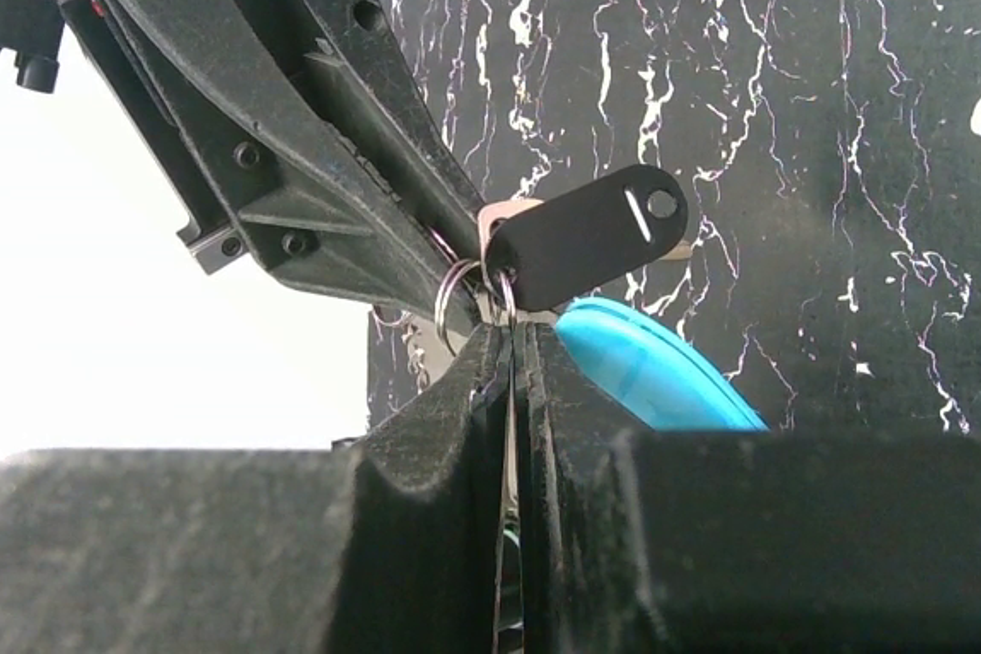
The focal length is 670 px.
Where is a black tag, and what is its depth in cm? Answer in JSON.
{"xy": [615, 226], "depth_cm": 15.3}
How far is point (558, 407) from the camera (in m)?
0.094
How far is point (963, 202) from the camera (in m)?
0.282
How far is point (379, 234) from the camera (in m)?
0.160
